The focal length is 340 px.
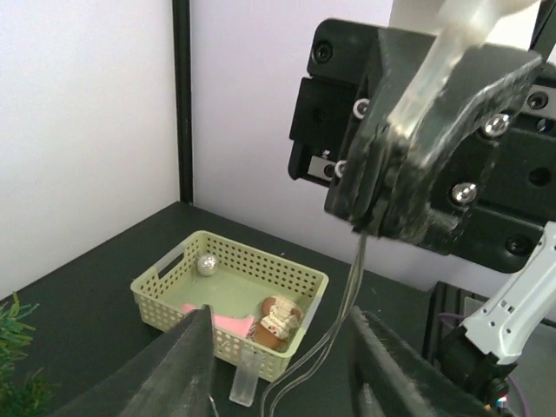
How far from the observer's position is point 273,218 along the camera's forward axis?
3.063 ft

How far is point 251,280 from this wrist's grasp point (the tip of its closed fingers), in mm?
640

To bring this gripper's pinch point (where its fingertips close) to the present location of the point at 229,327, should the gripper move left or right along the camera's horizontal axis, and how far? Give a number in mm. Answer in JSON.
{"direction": "left", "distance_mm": 88}

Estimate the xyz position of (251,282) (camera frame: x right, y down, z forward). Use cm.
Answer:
(-6.0, 15.2, 72.1)

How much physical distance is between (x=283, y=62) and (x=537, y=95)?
703 mm

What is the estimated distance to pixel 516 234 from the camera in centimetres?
11.5

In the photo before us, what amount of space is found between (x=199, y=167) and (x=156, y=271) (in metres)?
0.434

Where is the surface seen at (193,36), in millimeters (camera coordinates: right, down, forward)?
(-209, -423, 818)

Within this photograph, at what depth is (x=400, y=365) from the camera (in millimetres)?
62

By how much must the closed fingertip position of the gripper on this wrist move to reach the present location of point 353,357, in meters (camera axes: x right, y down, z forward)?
(0.017, 0.003, -0.013)

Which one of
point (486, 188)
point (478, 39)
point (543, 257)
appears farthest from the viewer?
point (543, 257)

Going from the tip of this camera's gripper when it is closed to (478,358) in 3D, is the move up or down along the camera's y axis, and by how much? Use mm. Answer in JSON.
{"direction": "down", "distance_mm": 160}

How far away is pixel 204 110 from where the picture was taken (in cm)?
89.5

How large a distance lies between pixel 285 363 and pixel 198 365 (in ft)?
1.531

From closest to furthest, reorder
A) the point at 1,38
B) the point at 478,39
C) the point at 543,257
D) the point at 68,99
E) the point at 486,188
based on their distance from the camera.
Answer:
the point at 478,39
the point at 486,188
the point at 543,257
the point at 1,38
the point at 68,99

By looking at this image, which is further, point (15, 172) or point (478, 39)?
point (15, 172)

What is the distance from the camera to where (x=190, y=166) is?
98.4 cm

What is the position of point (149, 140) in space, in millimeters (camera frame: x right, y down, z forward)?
(-324, -176, 848)

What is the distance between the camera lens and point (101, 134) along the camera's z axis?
71.9 centimetres

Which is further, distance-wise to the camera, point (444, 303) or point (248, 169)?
point (248, 169)

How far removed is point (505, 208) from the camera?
120 mm

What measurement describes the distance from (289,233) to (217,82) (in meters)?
0.428

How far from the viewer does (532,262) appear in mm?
411

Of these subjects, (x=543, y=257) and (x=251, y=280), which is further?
(x=251, y=280)

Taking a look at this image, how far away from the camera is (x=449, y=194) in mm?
105

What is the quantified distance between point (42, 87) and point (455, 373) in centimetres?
79.4

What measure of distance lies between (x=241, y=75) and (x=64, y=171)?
43.7cm
